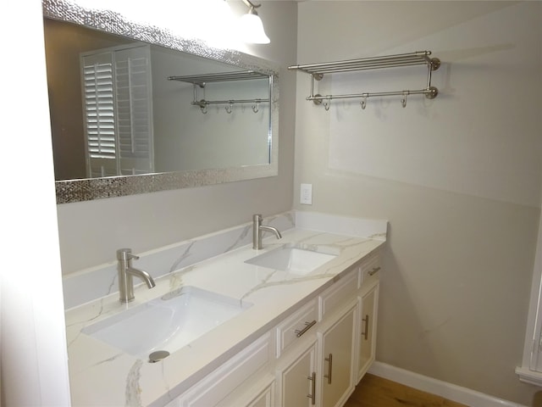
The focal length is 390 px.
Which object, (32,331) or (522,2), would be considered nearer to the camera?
(32,331)

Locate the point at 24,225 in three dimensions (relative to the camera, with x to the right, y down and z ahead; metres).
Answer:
(-0.31, 0.03, 0.50)

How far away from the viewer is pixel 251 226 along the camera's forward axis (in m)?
1.98

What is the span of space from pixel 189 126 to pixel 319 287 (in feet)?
2.75

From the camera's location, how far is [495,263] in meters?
1.90

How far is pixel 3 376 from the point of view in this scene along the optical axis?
1.80ft

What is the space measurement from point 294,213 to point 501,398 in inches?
57.0

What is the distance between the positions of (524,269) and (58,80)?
6.78 ft

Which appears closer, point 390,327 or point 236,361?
point 236,361

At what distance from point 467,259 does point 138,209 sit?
1597 mm

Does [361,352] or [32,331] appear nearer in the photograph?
[32,331]

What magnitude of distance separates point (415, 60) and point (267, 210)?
1068mm

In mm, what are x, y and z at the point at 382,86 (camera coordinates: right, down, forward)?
(586, -617, 2041)

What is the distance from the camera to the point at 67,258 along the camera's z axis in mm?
1218

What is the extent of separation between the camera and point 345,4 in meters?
2.09

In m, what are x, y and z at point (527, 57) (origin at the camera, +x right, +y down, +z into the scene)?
(1.13, -0.65, 1.71)

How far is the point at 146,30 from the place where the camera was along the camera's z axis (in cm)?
136

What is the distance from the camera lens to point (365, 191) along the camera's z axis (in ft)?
7.11

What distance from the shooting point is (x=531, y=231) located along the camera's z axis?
71.0 inches

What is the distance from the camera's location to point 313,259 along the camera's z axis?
1.98 m

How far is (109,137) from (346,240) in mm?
1328

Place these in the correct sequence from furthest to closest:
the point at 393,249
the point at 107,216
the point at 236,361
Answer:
the point at 393,249 > the point at 107,216 > the point at 236,361

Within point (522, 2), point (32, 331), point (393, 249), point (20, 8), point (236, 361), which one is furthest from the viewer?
point (393, 249)
